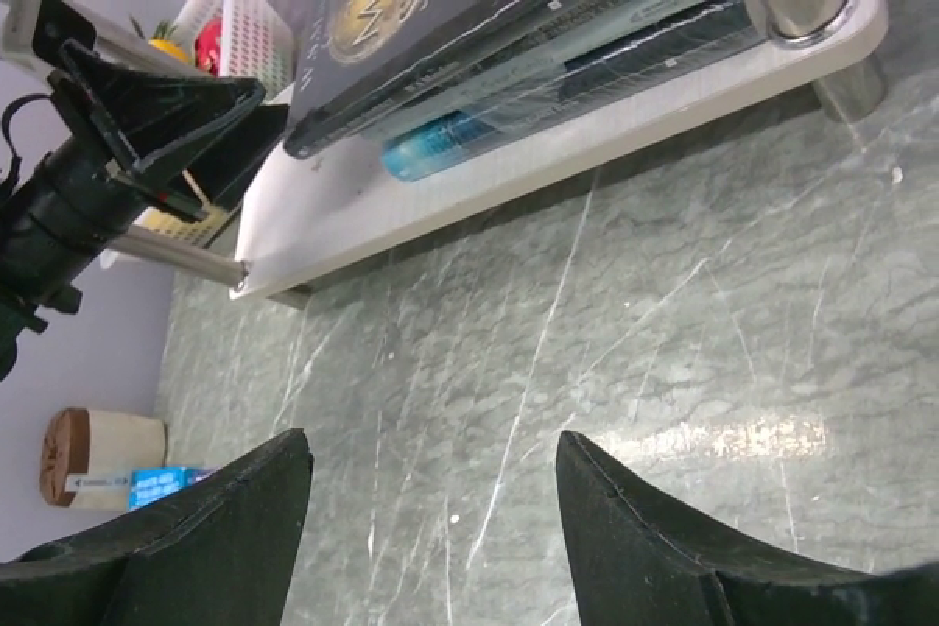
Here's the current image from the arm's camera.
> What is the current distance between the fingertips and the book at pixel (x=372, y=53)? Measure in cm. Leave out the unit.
22.2
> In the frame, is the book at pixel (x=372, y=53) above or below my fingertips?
above
